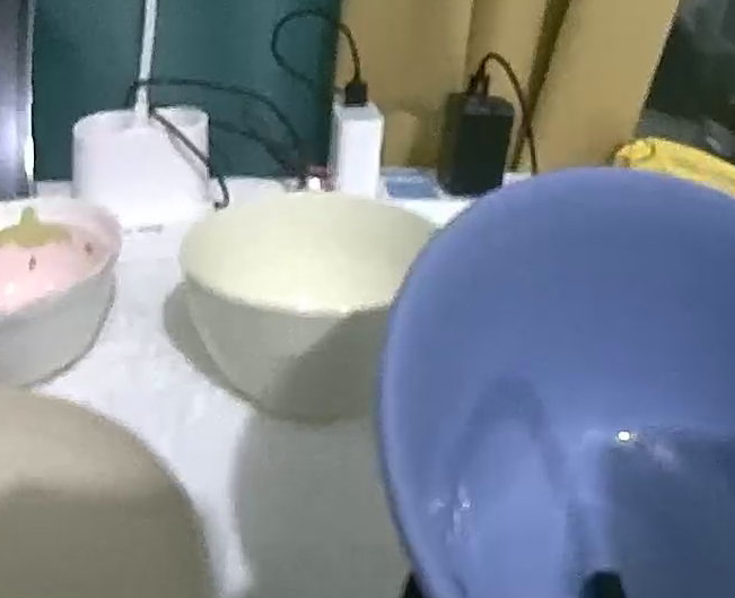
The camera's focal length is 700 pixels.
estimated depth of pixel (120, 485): 22.0 centimeters.
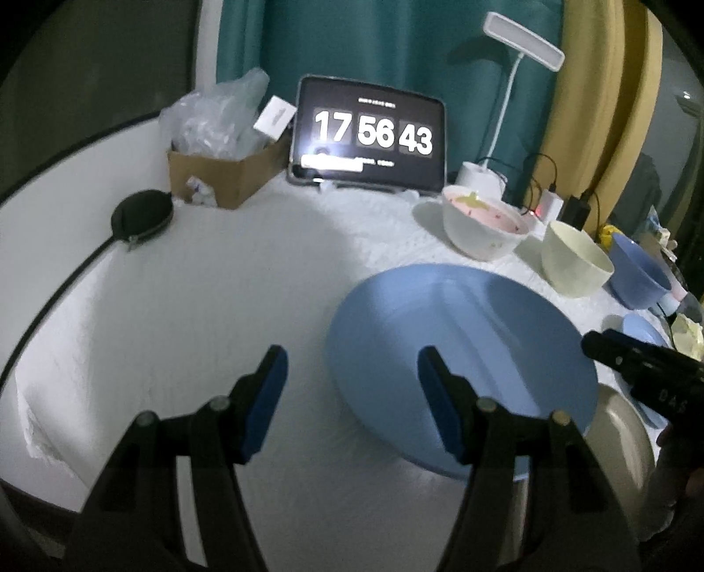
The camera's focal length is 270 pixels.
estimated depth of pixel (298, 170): 35.5 centimeters.
